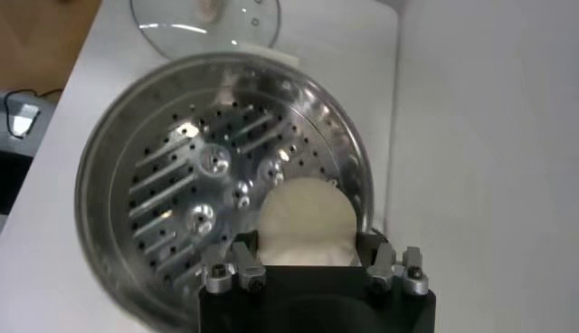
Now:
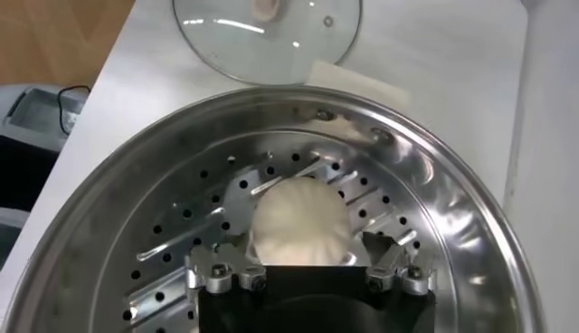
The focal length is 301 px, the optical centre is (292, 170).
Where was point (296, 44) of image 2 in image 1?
[233, 42]
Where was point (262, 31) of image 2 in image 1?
[205, 31]
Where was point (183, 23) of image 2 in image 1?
[142, 26]
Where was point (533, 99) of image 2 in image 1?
[404, 73]
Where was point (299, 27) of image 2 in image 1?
[233, 27]
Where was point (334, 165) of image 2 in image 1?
[260, 108]
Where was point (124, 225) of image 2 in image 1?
[128, 148]
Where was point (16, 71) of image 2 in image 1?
out of view
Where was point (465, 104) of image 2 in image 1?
[359, 79]
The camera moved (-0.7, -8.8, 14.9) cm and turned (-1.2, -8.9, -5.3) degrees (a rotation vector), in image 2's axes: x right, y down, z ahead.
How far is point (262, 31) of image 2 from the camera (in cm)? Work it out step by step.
Match in image 1: (205, 31)
Lens distortion: small
With the camera's turn undone = (205, 31) rotated by (1.2, 8.9, 5.3) degrees = (266, 22)
Disparity in y = 22 - 31 = -9 px, too small to triangulate
Depth ≈ 43.9 cm
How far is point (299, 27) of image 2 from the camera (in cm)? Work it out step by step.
Match in image 1: (233, 27)
Lens distortion: small
With the camera's turn undone = (233, 27) rotated by (1.2, 8.9, 5.3) degrees = (294, 19)
Disparity in y = 19 - 27 = -8 px, too small to triangulate
Depth ≈ 44.7 cm
